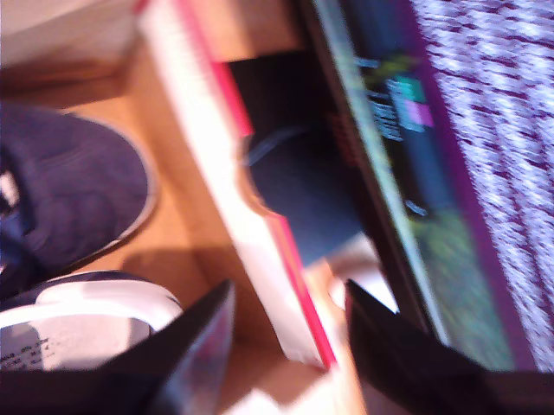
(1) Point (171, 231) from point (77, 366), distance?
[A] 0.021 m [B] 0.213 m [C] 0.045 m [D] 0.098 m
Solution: [D] 0.098 m
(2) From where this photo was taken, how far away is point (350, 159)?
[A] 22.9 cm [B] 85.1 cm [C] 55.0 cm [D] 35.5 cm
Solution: [A] 22.9 cm
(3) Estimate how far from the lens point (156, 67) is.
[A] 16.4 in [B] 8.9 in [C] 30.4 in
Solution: [B] 8.9 in
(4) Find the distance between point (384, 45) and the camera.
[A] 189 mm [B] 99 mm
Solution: [A] 189 mm
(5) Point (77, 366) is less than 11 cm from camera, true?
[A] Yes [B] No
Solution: [B] No
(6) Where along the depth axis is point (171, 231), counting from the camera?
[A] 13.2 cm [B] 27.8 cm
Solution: [B] 27.8 cm
